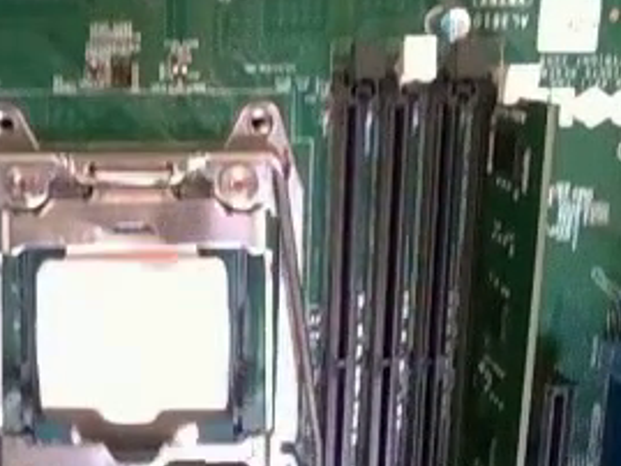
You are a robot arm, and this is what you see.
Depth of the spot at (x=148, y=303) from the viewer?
roughly 197mm
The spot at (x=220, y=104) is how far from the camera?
roughly 198mm
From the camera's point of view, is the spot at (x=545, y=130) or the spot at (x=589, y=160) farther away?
the spot at (x=589, y=160)
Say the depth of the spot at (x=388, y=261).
roughly 209mm
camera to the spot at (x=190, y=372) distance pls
roughly 203mm
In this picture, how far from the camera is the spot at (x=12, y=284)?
roughly 193mm
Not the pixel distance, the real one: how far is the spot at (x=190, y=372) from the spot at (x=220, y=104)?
roughly 60mm
